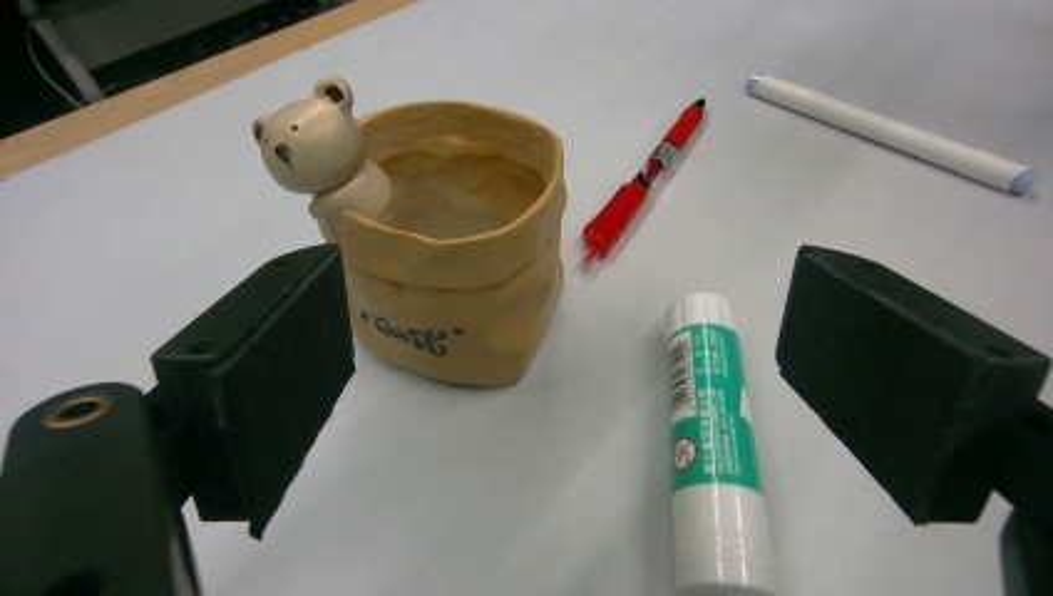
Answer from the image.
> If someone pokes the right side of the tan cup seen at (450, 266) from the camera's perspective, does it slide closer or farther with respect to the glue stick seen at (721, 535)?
farther
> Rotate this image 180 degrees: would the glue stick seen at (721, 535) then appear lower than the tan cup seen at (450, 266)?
no
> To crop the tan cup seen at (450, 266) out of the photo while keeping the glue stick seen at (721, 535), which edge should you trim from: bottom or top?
top
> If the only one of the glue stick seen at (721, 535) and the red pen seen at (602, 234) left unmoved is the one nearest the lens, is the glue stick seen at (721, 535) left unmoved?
yes
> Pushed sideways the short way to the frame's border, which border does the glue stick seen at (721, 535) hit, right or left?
right
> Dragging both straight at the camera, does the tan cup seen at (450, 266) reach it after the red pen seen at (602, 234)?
no
